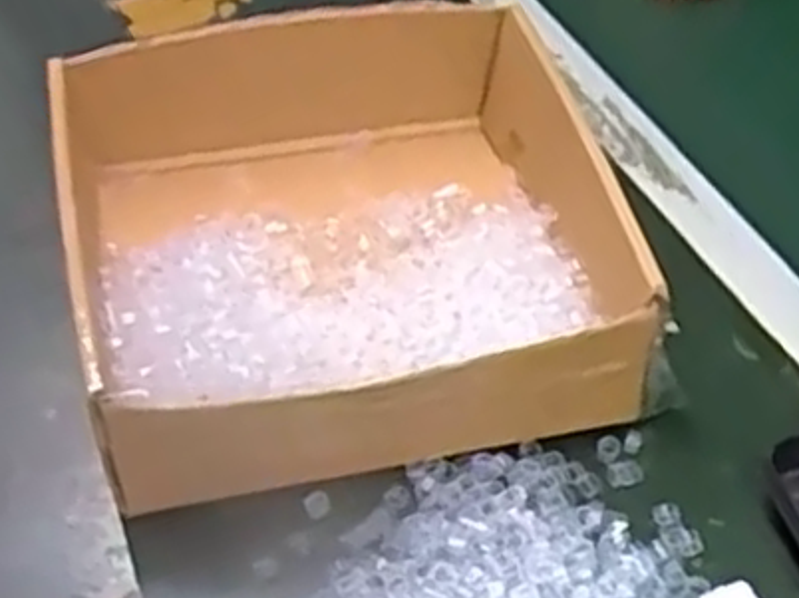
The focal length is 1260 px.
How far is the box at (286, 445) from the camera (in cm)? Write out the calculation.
Endpoints: (68, 295), (623, 190)
Physical span ~ 23.0 cm
Span in the image = sqrt((623 - 68)**2 + (295 - 190)**2) = 565 px
Depth = focal length * physical span / span in the image = 1260 * 23.0 / 565 = 51.3 cm
